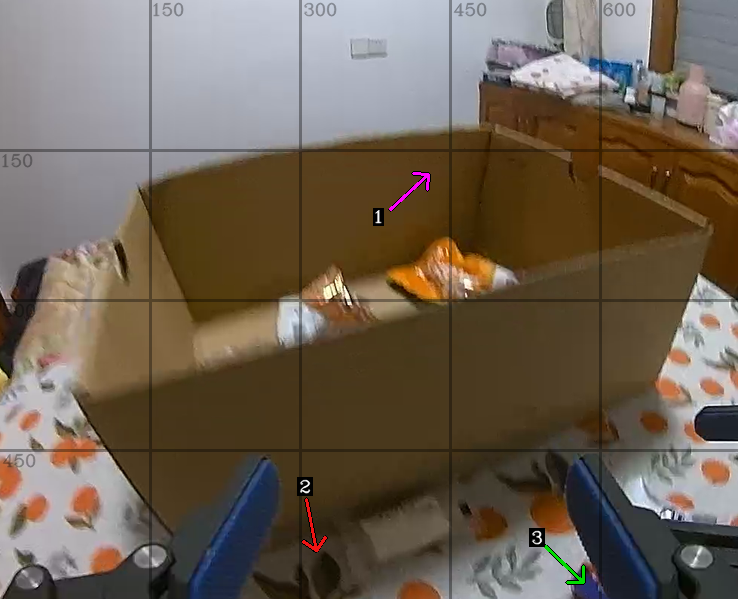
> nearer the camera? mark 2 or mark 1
mark 2
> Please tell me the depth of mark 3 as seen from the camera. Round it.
16 cm
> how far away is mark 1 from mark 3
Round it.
33 cm
